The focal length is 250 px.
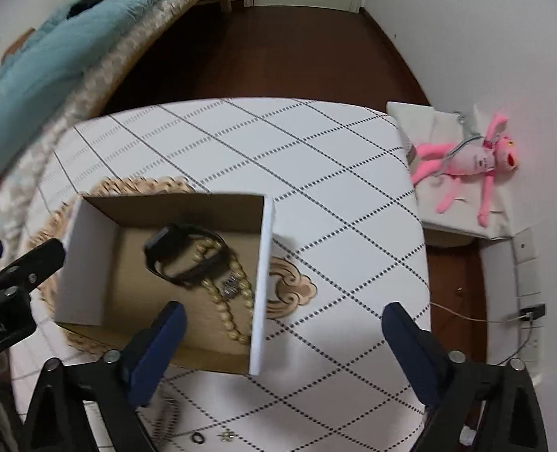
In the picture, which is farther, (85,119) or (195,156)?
(85,119)

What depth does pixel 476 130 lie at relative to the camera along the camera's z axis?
1.645ft

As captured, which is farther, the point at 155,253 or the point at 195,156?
the point at 195,156

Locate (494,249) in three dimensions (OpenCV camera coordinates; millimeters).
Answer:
(634, 62, 515)

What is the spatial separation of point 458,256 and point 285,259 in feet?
2.410

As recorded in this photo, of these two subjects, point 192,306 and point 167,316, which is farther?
point 192,306

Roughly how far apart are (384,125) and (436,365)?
30.1 cm

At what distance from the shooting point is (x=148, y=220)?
21.1 cm

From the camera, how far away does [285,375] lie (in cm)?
18.3

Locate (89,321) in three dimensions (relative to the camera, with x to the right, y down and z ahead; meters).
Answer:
(-0.182, 0.089, 0.171)

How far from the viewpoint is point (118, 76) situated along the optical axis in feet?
1.465

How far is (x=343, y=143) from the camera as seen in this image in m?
0.271

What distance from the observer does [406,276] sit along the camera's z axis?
213 mm

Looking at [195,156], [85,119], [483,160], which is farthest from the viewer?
[483,160]

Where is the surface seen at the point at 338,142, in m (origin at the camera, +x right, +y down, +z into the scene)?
(0.069, -0.098, 0.271)

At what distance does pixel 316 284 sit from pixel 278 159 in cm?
13.8

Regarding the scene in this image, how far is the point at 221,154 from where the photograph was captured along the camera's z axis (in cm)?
26.4

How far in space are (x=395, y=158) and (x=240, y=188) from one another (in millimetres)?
183

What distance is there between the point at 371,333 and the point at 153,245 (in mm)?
206

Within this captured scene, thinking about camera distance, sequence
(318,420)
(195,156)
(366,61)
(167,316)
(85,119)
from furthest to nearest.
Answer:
1. (366,61)
2. (85,119)
3. (195,156)
4. (318,420)
5. (167,316)

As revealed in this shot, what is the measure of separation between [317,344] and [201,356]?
0.098 m

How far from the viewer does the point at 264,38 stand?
3.678 feet

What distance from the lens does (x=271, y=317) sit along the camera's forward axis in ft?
0.663
